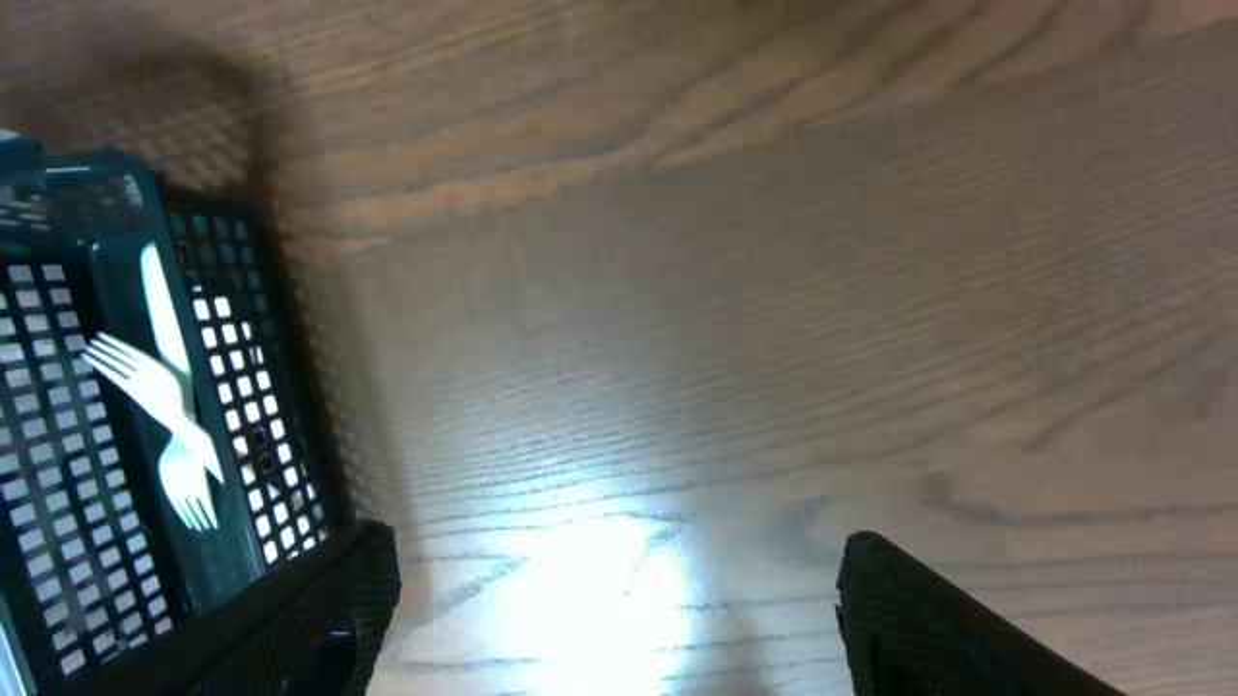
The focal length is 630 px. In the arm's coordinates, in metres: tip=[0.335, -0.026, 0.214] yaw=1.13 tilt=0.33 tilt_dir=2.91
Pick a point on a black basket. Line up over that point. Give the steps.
Black basket: at (109, 573)
Going straight down, the gripper lands at: (647, 366)
Offset right in the image ≈ -0.271 m
Offset up in the image ≈ -0.105 m
Image right, in the arm's axes = (cos(yaw), sin(yaw)) = (cos(1.13), sin(1.13)) = (0.427, 0.904)
Image up, in the arm's axes = (-sin(yaw), cos(yaw)) = (-0.904, 0.427)
Move = offset right × image right + offset up × image up = -0.271 × (0.427, 0.904) + (-0.105) × (-0.904, 0.427) = (-0.021, -0.290) m
New position = tip + move = (0.335, -0.026) + (-0.021, -0.290) = (0.314, -0.316) m
Distance to move = √((-0.021)² + (-0.290)²) = 0.291 m
Already lined up (within 0.02 m)? 0.291 ≥ 0.02, so no
